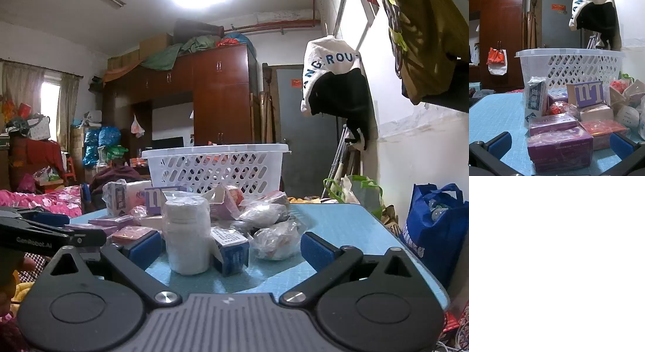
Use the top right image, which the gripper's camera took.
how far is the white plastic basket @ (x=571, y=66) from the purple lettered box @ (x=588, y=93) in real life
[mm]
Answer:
113 millimetres
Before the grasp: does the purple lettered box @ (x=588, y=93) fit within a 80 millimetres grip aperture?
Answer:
yep
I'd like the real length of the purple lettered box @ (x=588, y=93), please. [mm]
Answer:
59 millimetres
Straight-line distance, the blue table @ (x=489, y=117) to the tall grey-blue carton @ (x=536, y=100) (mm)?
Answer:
144 millimetres
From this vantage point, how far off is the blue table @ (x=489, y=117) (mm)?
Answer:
295 millimetres
